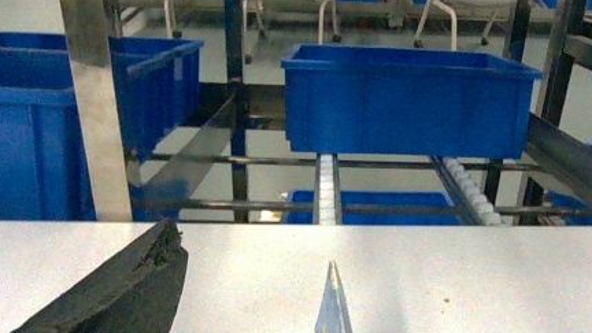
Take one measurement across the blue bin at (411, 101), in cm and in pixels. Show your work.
Physical size ≈ 44.7 cm
Edges: (285, 98), (529, 105)
Size in the image = sqrt((529 - 285)^2 + (105 - 98)^2) = 244 px
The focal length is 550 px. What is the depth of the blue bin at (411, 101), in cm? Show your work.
Depth = focal length * physical size / size in the image = 550 * 44.7 / 244 = 100.8 cm
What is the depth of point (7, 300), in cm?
47.1
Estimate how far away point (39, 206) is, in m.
0.630
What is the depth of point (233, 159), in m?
1.093
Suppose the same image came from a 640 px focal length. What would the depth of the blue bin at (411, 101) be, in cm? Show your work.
Depth = focal length * physical size / size in the image = 640 * 44.7 / 244 = 117.2 cm
